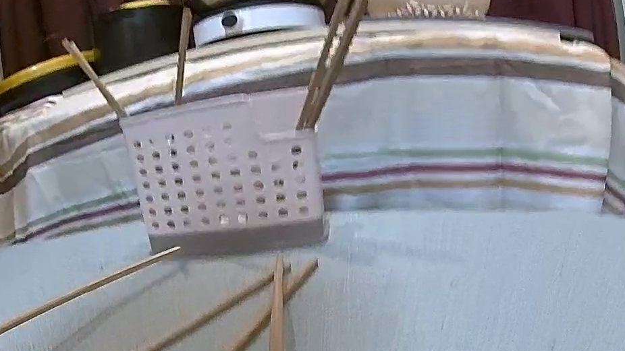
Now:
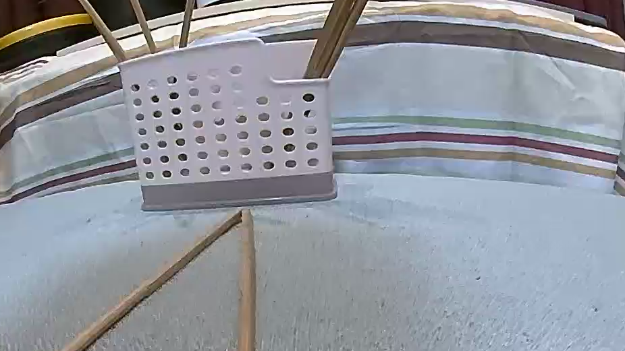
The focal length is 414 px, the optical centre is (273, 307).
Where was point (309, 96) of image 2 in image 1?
[296, 149]
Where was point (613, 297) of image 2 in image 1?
[573, 336]
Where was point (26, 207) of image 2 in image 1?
[41, 248]
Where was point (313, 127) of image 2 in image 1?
[302, 177]
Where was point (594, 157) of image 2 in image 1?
[582, 177]
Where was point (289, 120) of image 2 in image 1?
[279, 173]
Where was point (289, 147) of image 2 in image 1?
[280, 197]
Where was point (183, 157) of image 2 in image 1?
[185, 209]
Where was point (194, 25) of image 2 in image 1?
[191, 70]
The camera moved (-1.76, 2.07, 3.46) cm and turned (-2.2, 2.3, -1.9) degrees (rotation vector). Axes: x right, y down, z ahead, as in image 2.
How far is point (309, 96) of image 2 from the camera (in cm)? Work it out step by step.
In image 1: (296, 149)
Lens distortion: too large to triangulate
Depth by eye ~ 30.4 cm
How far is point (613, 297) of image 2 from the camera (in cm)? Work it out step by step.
In image 1: (573, 336)
Lens distortion: too large to triangulate
Depth by eye ~ 16.9 cm
